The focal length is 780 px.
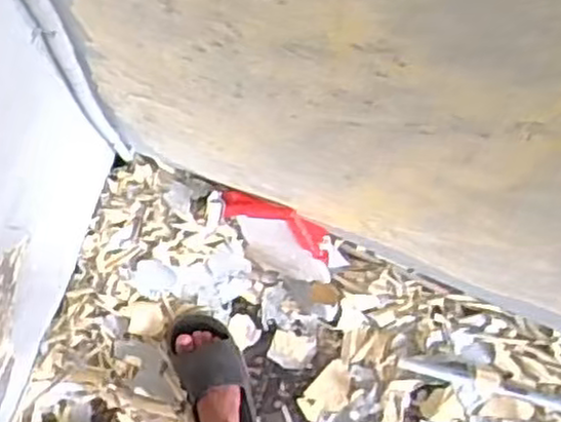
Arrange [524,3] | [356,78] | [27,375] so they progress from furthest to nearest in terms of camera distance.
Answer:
[27,375]
[356,78]
[524,3]

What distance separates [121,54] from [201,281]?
0.69 metres

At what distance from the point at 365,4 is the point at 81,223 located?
36.66 inches

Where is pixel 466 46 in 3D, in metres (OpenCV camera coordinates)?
(0.093, -0.082, 0.414)

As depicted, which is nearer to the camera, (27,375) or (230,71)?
(230,71)

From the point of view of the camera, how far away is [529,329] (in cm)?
133.2

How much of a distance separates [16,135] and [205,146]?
0.934 feet

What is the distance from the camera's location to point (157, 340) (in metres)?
1.30

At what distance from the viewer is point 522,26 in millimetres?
370

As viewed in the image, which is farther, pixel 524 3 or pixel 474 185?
pixel 474 185

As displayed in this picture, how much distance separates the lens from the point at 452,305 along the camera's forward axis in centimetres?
133.5

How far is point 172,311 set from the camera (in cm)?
130.8

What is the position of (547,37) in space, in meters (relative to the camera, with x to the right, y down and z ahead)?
(0.119, -0.077, 0.370)

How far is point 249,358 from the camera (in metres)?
1.36

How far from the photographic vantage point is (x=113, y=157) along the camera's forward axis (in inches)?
48.81

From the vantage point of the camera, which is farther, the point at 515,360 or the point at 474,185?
the point at 515,360

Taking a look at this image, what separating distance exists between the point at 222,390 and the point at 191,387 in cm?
7.8

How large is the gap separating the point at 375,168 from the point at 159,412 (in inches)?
28.30

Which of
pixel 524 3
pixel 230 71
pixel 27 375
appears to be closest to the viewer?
pixel 524 3

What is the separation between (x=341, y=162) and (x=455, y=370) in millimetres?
716

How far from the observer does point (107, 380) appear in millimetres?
1277

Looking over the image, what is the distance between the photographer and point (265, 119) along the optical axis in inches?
28.08

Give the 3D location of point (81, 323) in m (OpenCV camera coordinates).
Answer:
(-0.337, 0.191, 1.280)
